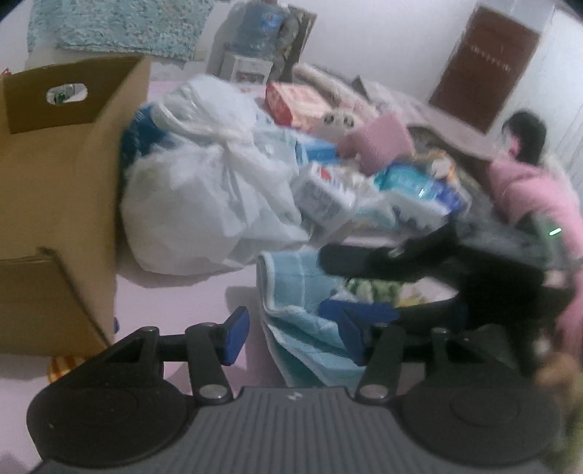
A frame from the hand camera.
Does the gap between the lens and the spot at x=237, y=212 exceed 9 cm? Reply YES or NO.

YES.

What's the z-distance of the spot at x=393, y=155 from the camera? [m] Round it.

Roughly 0.38 m.

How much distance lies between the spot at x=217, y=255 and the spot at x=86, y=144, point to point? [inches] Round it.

About 5 in, straight-line.

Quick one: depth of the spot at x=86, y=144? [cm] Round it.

Its depth is about 11 cm.

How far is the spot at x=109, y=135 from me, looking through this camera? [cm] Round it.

Approximately 15 cm.

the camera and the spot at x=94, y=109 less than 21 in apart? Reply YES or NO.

YES.

